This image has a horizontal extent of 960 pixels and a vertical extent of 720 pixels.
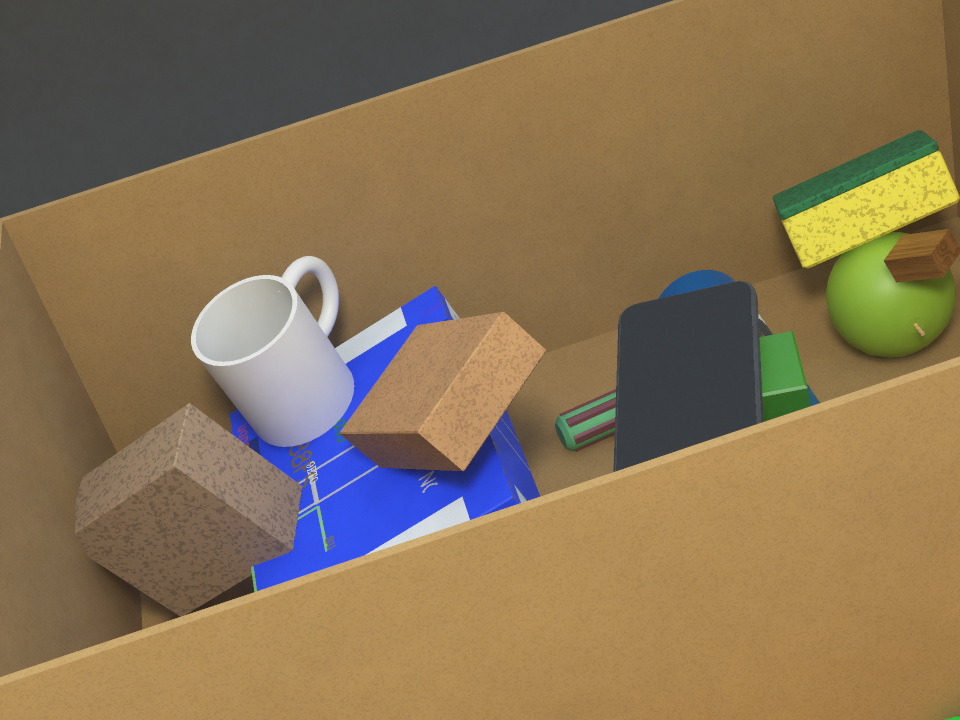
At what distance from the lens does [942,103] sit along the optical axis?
3.378 feet

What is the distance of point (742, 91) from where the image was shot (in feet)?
3.260

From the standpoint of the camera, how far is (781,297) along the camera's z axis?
105.8 centimetres

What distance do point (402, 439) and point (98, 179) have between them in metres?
0.724

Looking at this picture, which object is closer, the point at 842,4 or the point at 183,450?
the point at 183,450

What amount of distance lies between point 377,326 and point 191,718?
0.382 metres

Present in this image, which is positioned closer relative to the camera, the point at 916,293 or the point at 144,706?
the point at 144,706

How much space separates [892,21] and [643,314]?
28.6cm

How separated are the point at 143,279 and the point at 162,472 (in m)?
0.186

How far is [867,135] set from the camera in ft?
3.382

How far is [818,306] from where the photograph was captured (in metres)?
1.040

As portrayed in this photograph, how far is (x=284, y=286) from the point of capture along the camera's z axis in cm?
91.4

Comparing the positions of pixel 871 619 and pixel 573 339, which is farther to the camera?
pixel 573 339

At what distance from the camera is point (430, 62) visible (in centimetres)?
135.9

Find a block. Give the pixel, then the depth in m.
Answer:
(922,255), 0.898 m

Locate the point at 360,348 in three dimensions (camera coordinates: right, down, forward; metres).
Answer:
(-0.074, -0.007, 0.977)

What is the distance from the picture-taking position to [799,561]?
0.670 m

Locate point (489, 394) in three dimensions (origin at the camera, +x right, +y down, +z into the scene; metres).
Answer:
(0.005, 0.017, 0.797)
